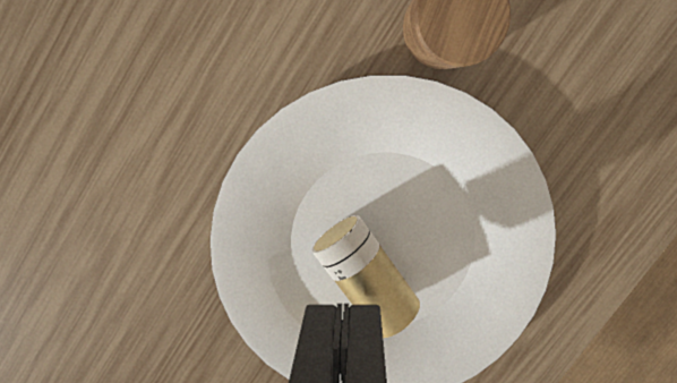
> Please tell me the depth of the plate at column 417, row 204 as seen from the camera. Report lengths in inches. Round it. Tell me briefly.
Depth: 8 inches.
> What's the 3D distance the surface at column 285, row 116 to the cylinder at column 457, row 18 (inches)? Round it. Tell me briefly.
That's roughly 3 inches.
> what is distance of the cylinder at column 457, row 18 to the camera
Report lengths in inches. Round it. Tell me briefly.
It's 6 inches away.
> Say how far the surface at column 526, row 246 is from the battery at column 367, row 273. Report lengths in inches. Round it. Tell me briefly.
approx 3 inches
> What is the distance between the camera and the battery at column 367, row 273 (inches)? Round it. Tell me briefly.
About 7 inches.
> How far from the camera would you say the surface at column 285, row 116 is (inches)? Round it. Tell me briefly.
7 inches or so.
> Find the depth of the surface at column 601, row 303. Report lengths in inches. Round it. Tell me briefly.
About 9 inches.
